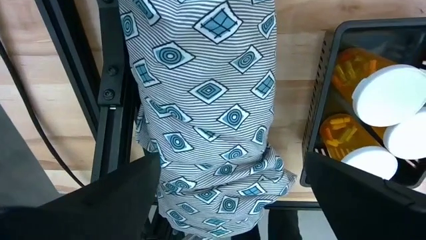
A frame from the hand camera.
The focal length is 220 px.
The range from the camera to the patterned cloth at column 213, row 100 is 5.1 inches.
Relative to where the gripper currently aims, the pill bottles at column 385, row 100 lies 4.1 inches to the right and 0.8 inches up.
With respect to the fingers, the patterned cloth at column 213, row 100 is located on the left.
